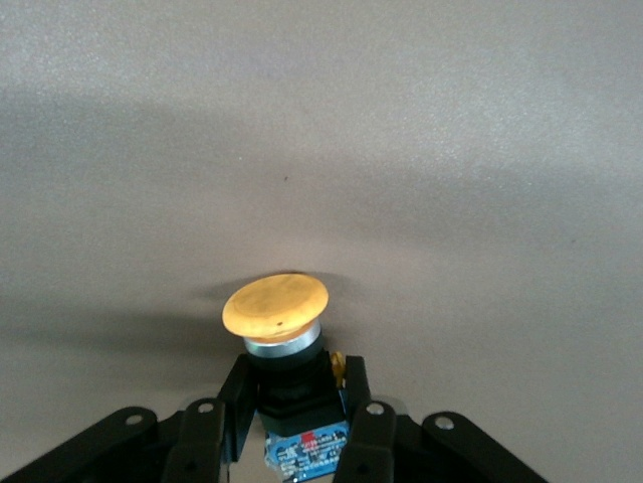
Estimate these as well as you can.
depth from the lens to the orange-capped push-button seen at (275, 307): 5 inches.
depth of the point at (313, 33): 5 inches.
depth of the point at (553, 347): 7 inches.
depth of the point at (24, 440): 7 inches.
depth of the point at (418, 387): 7 inches.
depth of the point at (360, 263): 6 inches.
